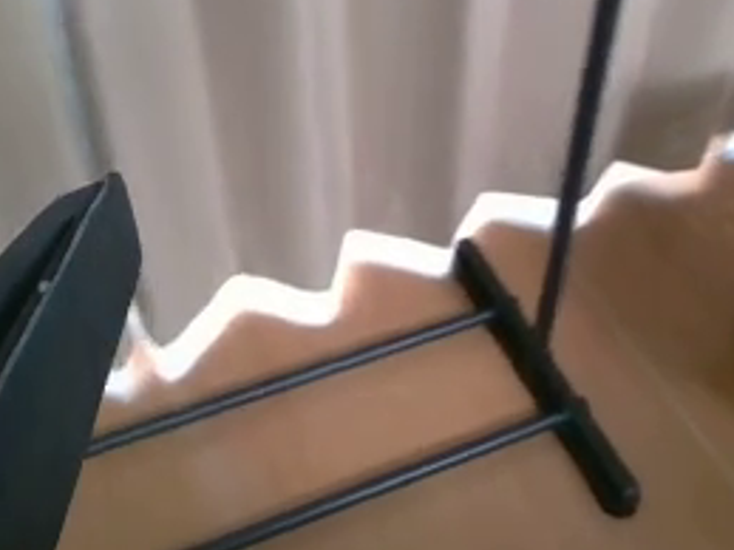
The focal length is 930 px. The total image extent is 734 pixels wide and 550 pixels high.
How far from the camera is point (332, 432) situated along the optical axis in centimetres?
105.4

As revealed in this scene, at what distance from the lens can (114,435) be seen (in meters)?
1.033

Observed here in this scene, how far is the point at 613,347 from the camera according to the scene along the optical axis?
1.137 metres

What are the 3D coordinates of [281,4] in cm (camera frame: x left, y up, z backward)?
(7.7, 24.7, -84.2)

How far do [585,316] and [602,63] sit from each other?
467 mm

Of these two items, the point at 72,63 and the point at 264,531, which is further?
the point at 264,531

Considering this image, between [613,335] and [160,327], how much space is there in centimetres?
54.7

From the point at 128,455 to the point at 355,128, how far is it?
1.461 feet

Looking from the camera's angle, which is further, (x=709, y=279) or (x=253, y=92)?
(x=709, y=279)

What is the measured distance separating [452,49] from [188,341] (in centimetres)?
46.3

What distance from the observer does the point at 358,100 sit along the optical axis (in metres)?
1.056

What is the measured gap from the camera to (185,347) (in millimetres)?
1120

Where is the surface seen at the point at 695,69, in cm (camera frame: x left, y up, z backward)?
(-42.7, 26.8, -117.5)

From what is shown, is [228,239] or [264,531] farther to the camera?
[228,239]

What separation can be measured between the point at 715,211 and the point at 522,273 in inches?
12.65

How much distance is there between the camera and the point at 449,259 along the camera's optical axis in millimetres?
1215

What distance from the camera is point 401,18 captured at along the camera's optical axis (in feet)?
3.163

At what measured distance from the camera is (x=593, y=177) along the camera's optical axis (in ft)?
4.133

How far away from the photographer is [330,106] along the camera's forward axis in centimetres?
99.1

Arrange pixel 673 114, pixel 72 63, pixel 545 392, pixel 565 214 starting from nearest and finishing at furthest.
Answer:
pixel 72 63, pixel 565 214, pixel 545 392, pixel 673 114

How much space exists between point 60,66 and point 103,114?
5.8 cm

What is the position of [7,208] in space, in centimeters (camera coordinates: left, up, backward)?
(34.8, 6.6, -91.7)

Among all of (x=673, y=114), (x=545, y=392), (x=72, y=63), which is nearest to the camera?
(x=72, y=63)
